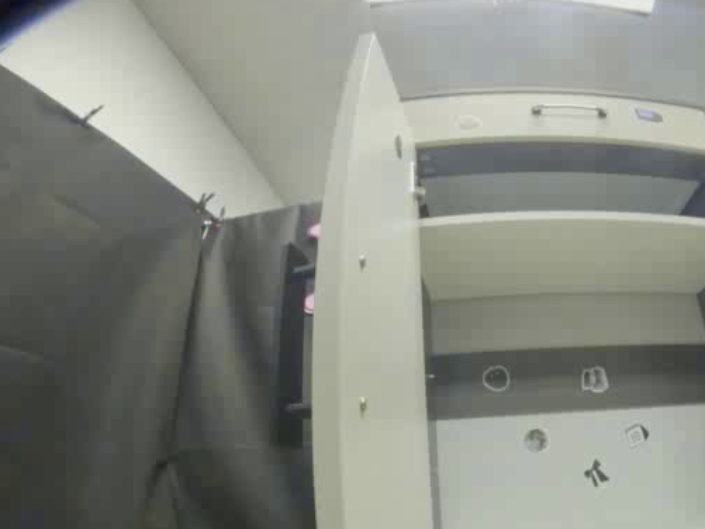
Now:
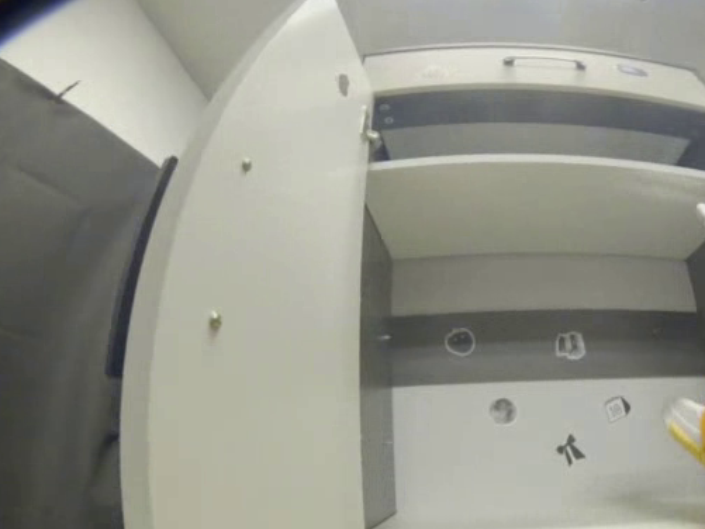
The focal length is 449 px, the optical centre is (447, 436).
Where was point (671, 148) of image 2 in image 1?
[683, 191]
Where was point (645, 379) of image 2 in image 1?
[661, 407]
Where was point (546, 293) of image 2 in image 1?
[572, 331]
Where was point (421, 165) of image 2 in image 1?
[465, 222]
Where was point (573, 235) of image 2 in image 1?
[596, 278]
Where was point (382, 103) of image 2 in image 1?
[422, 154]
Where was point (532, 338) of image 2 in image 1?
[561, 373]
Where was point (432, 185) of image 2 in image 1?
[473, 238]
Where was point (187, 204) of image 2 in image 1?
[337, 309]
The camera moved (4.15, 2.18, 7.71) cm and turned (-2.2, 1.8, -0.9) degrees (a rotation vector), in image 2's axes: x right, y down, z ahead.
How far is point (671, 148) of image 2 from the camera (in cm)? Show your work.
In image 1: (683, 191)
Lens distortion: too large to triangulate
Depth ≈ 53.2 cm
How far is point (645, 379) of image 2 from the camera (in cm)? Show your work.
In image 1: (661, 407)
Lens distortion: too large to triangulate
Depth ≈ 61.5 cm
